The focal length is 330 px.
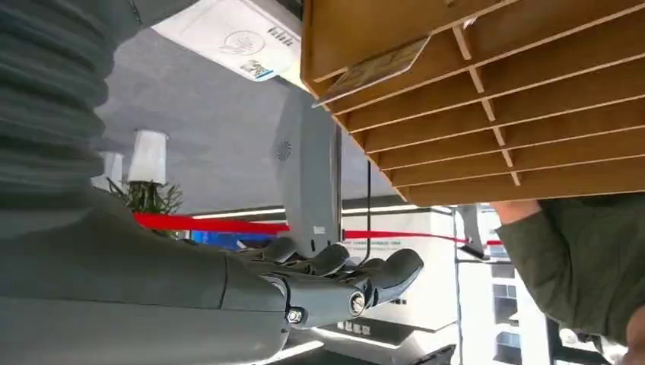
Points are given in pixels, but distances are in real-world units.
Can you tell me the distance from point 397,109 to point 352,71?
0.06 metres

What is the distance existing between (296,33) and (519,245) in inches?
30.76

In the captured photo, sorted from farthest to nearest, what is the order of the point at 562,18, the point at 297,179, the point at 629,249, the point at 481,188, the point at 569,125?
the point at 297,179 → the point at 629,249 → the point at 481,188 → the point at 569,125 → the point at 562,18

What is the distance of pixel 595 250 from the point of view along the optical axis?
2.276ft

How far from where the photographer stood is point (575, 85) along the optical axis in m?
0.19

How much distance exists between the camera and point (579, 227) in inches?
28.34

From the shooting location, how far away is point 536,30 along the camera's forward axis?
0.16 meters

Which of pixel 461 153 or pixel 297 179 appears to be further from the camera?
pixel 297 179

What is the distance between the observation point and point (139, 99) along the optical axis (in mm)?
2174

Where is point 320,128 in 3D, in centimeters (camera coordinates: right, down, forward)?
(-1.2, -25.1, 147.5)

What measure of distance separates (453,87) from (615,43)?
3.09 inches

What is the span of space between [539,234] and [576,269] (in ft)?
0.33

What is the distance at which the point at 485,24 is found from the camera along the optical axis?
0.18 meters

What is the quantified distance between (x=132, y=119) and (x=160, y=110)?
336mm

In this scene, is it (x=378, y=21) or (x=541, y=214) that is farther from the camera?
(x=541, y=214)

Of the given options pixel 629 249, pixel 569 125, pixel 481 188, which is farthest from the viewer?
pixel 629 249

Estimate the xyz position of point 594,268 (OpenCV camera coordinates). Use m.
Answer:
(0.579, 0.178, 0.695)

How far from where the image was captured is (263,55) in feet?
0.87

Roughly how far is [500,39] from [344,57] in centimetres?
8.9

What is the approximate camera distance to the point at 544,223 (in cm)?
75.7

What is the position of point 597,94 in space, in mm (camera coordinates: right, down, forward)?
(152, -50, 180)

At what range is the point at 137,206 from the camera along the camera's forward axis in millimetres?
2548

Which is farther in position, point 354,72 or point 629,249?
point 629,249
